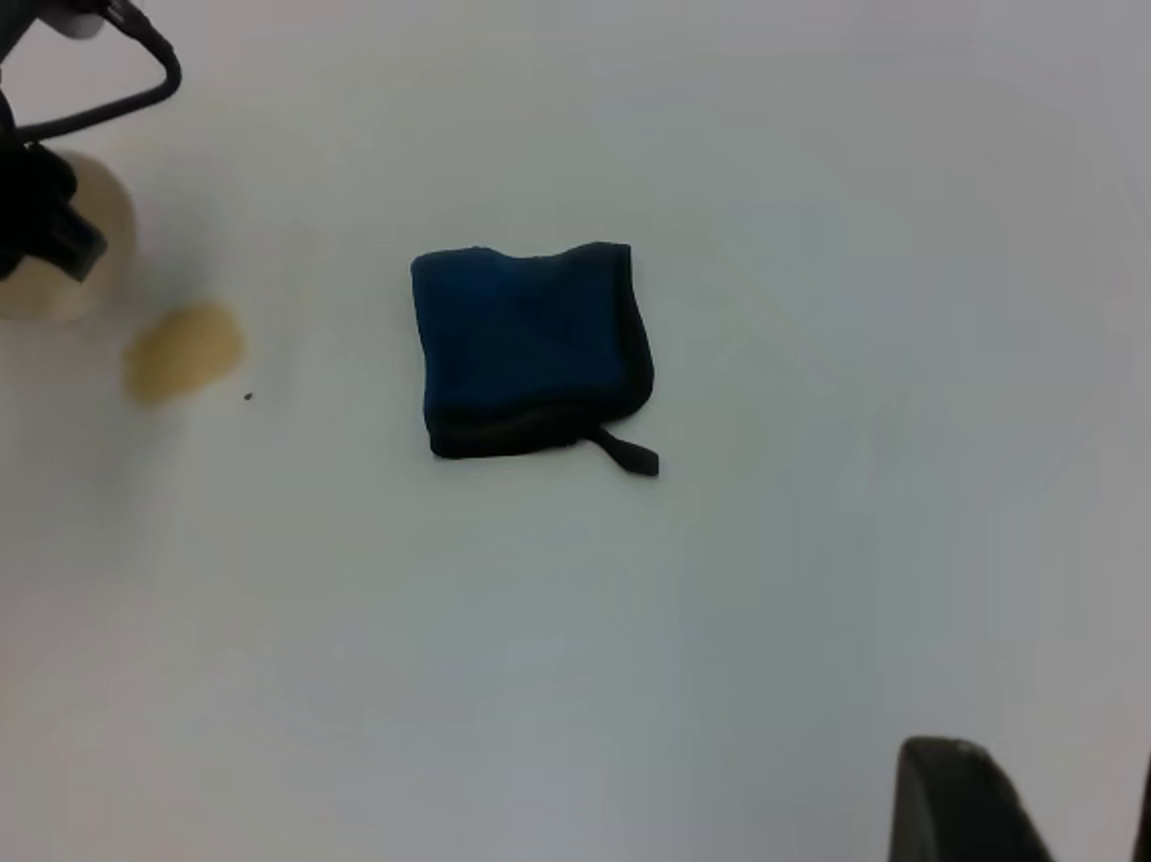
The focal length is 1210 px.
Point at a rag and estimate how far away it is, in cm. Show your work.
Location: (529, 345)
Edge pixels: (424, 370), (650, 356)
Apparent size = √((650 - 424)² + (370 - 356)²) = 226 px
Actual size ≈ 10.6 cm
Depth = focal length × actual size / apparent size = 1210 × 10.6 / 226 = 56.8 cm
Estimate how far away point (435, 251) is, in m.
0.634
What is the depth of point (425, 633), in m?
0.511
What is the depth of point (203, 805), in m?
0.476
